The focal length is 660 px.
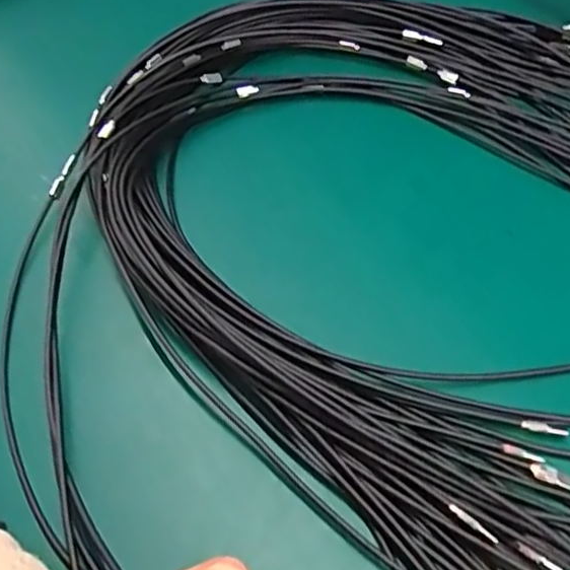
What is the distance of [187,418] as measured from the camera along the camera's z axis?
15.28 inches

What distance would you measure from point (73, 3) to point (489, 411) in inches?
23.72

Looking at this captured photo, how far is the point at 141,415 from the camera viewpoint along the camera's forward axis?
1.304 ft

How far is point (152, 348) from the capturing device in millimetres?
406

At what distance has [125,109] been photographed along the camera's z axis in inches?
18.71

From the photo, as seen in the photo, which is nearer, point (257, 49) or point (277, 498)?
point (277, 498)

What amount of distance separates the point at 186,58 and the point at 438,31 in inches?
8.42

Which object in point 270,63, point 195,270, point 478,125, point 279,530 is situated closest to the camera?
point 279,530

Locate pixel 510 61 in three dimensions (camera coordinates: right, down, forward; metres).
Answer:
(0.185, -0.184, 0.527)

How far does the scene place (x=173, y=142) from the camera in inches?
18.87

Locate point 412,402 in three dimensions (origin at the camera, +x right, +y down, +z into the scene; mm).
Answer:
(69, 63, 366)

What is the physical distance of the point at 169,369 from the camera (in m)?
0.397

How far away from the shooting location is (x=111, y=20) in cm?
72.0

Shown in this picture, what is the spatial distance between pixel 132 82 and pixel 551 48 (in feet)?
1.123

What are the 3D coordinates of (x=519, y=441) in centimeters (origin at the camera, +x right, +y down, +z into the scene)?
(12.4, 8.2, 35.6)

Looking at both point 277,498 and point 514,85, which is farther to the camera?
point 514,85

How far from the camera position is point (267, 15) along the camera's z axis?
0.533 metres

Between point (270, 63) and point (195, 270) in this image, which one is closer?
point (195, 270)

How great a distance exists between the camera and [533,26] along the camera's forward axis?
1.781 ft

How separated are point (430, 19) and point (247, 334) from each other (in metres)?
0.344

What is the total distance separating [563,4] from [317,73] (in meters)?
0.558

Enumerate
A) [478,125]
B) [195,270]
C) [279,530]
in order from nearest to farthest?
[279,530]
[195,270]
[478,125]

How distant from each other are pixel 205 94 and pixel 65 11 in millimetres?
307
